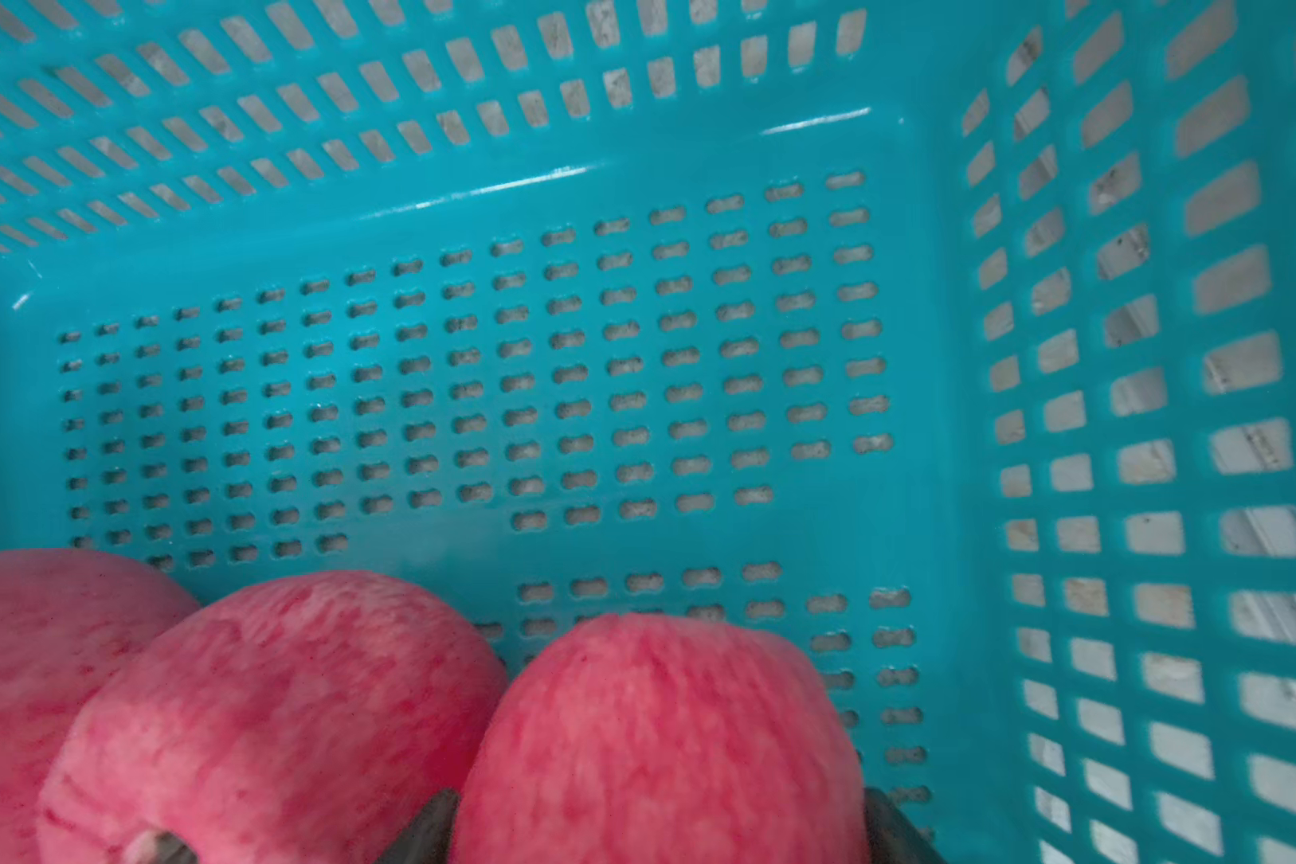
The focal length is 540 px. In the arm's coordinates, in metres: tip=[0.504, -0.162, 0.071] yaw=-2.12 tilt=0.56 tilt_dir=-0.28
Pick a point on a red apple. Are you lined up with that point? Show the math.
Red apple: pixel (657, 827)
Where the gripper would land: (659, 804)
Offset right in the picture: about 0.005 m
Offset up in the picture: about 0.010 m (measured parallel to the ground, though from here the point appears below the landing spot)
Picture right, in the arm's axes = (cos(yaw), sin(yaw)) = (cos(-2.12), sin(-2.12)) = (-0.522, -0.853)
Picture up, in the arm's axes = (-sin(yaw), cos(yaw)) = (0.853, -0.522)
Move = offset right * picture right + offset up * picture up = 0.005 * (-0.522, -0.853) + 0.010 * (0.853, -0.522) = (0.006, -0.009) m
Target = tip + move = (0.504, -0.162) + (0.006, -0.009) = (0.510, -0.171) m
Length of the move = sqrt(0.006^2 + (-0.009)^2) = 0.011 m
Lined up (within 0.02 m)? 0.011 < 0.02, so yes
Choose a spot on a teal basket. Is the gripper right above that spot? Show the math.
Teal basket: pixel (907, 333)
Where the gripper would land: (659, 804)
Offset right in the picture: about 0.057 m
Offset up in the picture: about 0.093 m
Picture right, in the arm's axes = (cos(yaw), sin(yaw)) = (cos(-2.12), sin(-2.12)) = (-0.522, -0.853)
Picture up, in the arm's axes = (-sin(yaw), cos(yaw)) = (0.853, -0.522)
Move = offset right * picture right + offset up * picture up = 0.057 * (-0.522, -0.853) + 0.093 * (0.853, -0.522) = (0.050, -0.097) m
Target = tip + move = (0.504, -0.162) + (0.050, -0.097) = (0.554, -0.259) m
Length of the move = sqrt(0.050^2 + (-0.097)^2) = 0.109 m
Lined up (within 0.02 m)? 0.109 >= 0.02, so no
